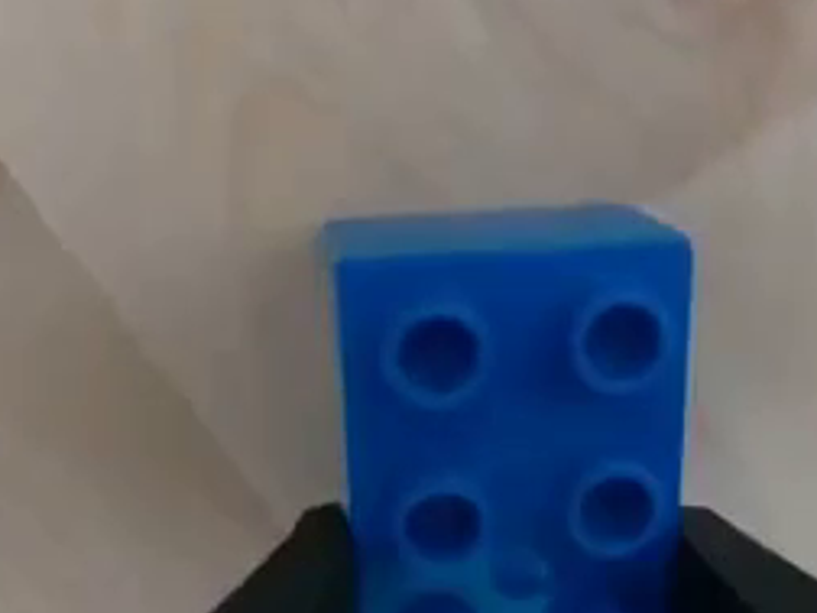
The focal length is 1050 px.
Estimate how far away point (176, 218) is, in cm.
10.7
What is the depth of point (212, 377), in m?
0.113
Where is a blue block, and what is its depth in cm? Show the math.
Position in the image: (510, 312)
Edge pixels: (356, 537), (677, 517)
Apparent span = √((677 − 356)² + (537 − 517)²) = 322 px
True span ≈ 3.0 cm
Distance from the camera = focal length × true span ÷ apparent span = 1050 × 3.0 ÷ 322 = 9.8 cm
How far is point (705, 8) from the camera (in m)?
0.106
